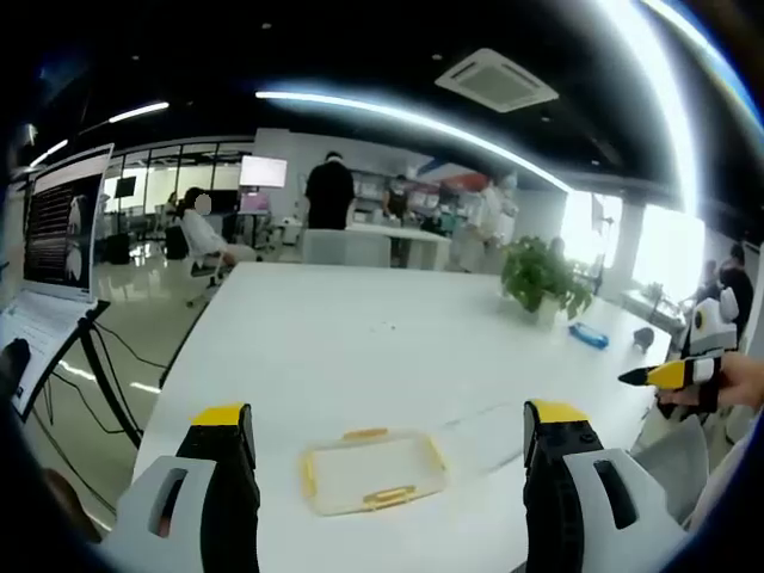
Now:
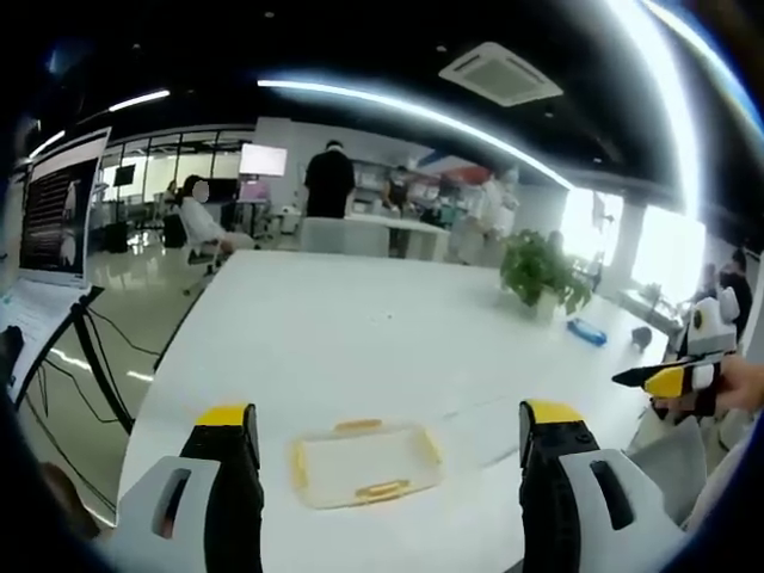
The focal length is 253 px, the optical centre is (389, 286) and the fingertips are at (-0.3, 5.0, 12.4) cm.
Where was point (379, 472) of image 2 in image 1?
[385, 478]
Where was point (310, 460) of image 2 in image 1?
[320, 469]
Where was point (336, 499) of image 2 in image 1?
[344, 506]
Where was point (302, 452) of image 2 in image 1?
[311, 462]
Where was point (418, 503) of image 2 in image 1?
[423, 508]
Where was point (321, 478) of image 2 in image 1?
[330, 485]
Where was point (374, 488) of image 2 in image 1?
[381, 494]
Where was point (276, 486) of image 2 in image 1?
[286, 495]
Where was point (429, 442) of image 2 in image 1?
[433, 449]
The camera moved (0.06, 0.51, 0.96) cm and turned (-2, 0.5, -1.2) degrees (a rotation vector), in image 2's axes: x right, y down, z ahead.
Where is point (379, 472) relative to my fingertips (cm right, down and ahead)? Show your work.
Same point in image 1: (385, 478)
Lens distortion: too large to triangulate
Depth ≈ 24.4 cm
Right of the camera ≈ -1.2 cm
Down from the camera ≈ 22.3 cm
From the fingertips = (right, down, depth) - fingertips = (-1.2, 22.3, 24.4) - (-0.3, 5.0, 12.4) = (-0.9, 17.3, 12.0) cm
Would the fingertips close on that exact spot? no
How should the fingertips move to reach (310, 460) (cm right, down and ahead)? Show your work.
Same point in image 1: (320, 469)
Lens distortion: too large to triangulate
Depth ≈ 24.1 cm
Right of the camera ≈ -9.4 cm
Down from the camera ≈ 20.8 cm
From the fingertips = (right, down, depth) - fingertips = (-9.4, 20.8, 24.1) - (-0.3, 5.0, 12.4) = (-9.1, 15.8, 11.7) cm
Would the fingertips close on that exact spot? no
